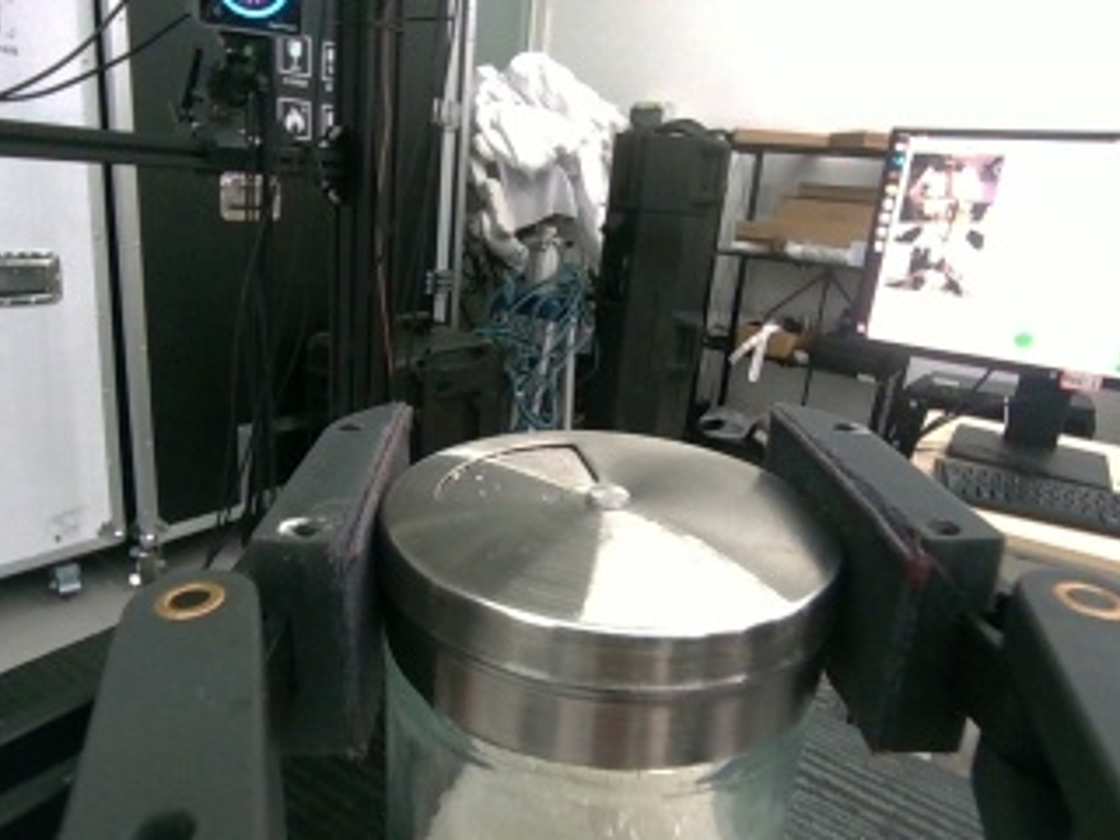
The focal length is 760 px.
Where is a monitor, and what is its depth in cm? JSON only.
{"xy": [1062, 271], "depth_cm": 111.8}
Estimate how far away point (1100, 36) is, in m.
2.193
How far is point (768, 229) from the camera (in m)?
2.761
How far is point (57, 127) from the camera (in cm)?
86.9
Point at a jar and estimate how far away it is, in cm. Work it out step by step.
Location: (607, 565)
Edges: (390, 635), (824, 635)
Apparent size = 824 - 390 = 434 px
True size ≈ 4.3 cm
Distance = focal length × true size / apparent size = 760 × 4.3 / 434 = 7.5 cm
